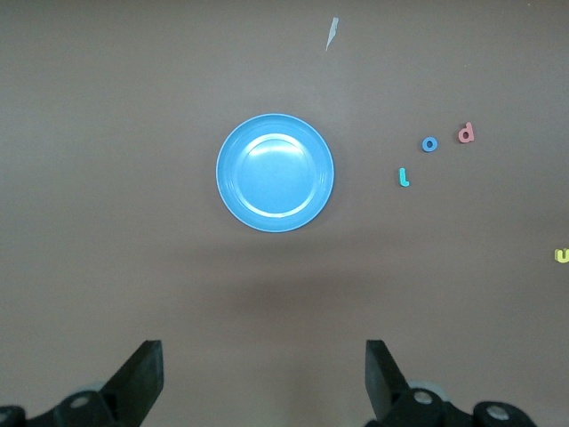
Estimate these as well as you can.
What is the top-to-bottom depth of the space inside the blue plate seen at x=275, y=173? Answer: 0.018 metres.
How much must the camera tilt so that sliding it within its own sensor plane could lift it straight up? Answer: 82 deg.
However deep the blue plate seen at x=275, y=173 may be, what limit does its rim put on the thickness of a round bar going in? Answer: 0.186 metres.
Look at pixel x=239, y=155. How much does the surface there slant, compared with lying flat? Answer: 15 deg.
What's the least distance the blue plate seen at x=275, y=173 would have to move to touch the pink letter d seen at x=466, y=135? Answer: 0.218 metres.
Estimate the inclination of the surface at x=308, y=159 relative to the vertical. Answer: 79 deg.
